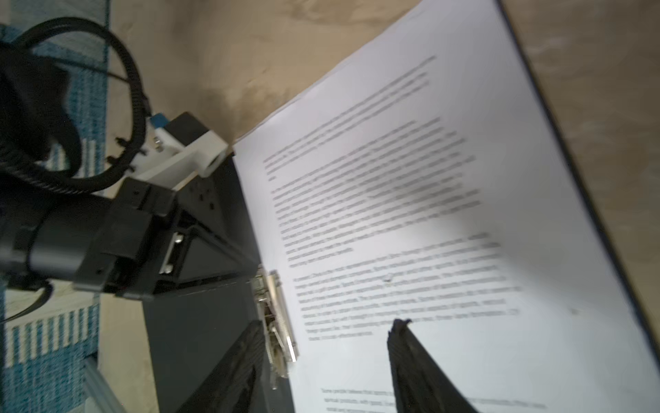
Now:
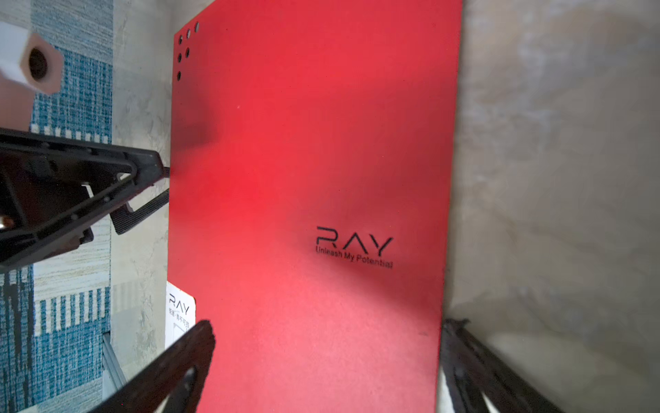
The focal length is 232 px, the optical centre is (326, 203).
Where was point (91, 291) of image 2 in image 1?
[72, 312]
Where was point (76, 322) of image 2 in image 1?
[54, 348]
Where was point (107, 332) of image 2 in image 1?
[91, 355]
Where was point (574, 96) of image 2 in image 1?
out of view
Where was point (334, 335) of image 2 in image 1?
hidden
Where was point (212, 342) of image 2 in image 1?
on the gripper
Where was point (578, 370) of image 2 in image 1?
out of view
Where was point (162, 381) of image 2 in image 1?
on the gripper
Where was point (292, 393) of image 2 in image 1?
out of view
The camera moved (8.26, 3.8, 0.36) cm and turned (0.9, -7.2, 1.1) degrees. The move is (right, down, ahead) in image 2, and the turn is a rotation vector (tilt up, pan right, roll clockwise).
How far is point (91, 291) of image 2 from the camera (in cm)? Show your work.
Same point in image 1: (72, 312)
Lens distortion: small, but non-square pixels can throw off triangulation
Depth by eye ≈ 52.5 cm
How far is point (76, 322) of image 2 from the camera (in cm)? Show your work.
Same point in image 1: (54, 348)
Lens distortion: small, but non-square pixels can throw off triangulation
Depth by eye ≈ 51.3 cm
